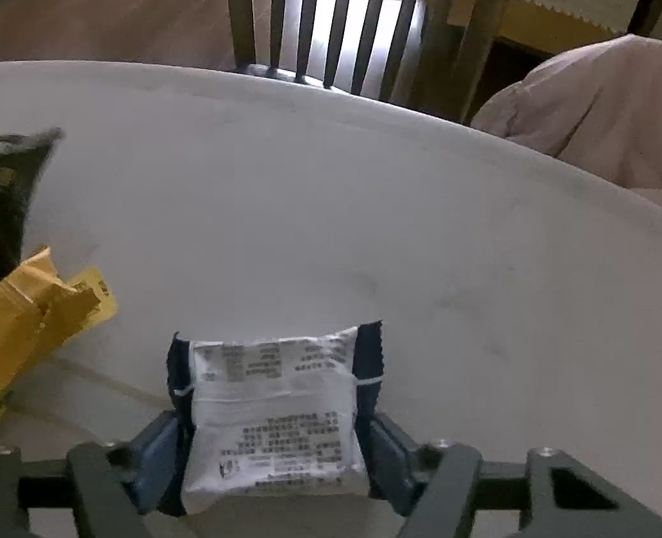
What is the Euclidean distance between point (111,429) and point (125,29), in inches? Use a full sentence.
A string stretched from point (111,429) to point (125,29) would measure 78.3in.
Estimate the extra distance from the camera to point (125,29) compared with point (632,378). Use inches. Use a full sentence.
Measured from the camera, point (125,29) sits behind point (632,378) by 58.2in.
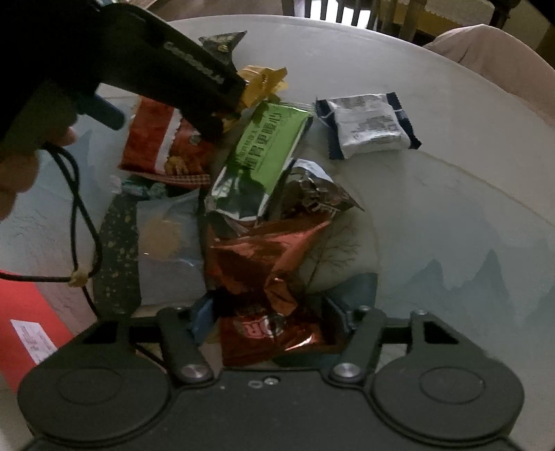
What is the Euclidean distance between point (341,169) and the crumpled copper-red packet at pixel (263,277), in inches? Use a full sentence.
A string stretched from point (341,169) to the crumpled copper-red packet at pixel (263,277) would measure 4.8in.
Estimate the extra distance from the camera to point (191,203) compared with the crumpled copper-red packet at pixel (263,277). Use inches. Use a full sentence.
Measured from the camera, point (191,203) sits behind the crumpled copper-red packet at pixel (263,277) by 2.7in.
